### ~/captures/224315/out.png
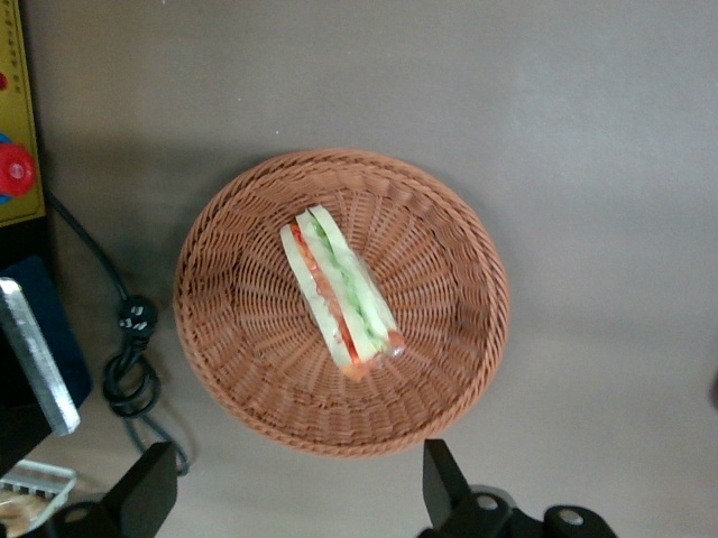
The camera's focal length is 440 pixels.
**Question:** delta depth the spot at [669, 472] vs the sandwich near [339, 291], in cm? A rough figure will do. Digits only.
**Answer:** 15

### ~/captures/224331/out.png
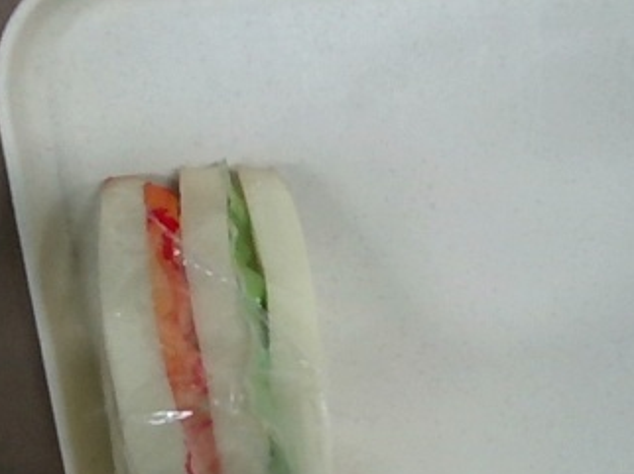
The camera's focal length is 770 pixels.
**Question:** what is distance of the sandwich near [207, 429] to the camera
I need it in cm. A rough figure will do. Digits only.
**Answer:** 15

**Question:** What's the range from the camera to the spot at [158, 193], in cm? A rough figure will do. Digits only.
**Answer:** 19

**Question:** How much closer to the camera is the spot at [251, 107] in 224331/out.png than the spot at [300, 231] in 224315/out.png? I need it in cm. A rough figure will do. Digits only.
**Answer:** 16

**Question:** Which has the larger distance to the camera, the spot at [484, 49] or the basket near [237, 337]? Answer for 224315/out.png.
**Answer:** basket near [237, 337]

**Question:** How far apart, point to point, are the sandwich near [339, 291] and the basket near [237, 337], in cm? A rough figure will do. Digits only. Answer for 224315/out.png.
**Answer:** 16

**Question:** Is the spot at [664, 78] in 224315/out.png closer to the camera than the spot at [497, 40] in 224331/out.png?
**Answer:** No

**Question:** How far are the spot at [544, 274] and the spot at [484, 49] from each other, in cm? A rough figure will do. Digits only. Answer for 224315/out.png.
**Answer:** 21

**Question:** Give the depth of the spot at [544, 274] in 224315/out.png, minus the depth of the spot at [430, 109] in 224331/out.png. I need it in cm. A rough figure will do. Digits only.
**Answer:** 20

